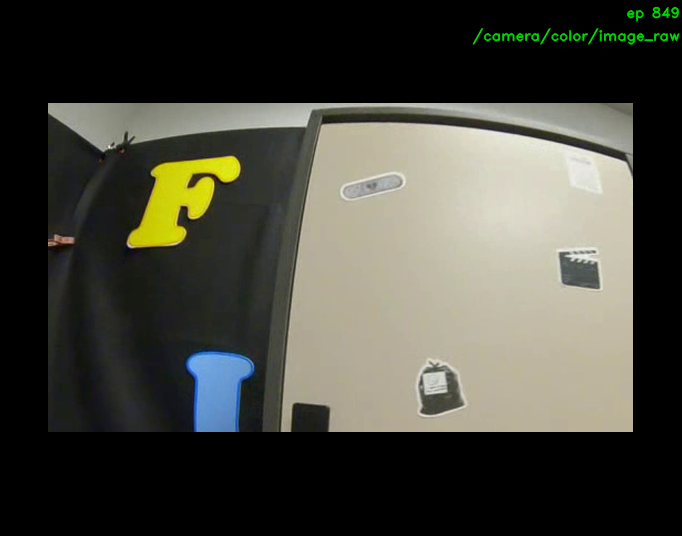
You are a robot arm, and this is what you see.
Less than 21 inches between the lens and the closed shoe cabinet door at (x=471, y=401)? Yep.
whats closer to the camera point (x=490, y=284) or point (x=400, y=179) Point (x=490, y=284).
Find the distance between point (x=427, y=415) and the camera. About 10.3 inches.
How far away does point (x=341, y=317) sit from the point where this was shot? About 12.1 inches.
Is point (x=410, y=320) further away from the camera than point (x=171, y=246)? Nope.
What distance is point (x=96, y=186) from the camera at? About 37.2 inches.
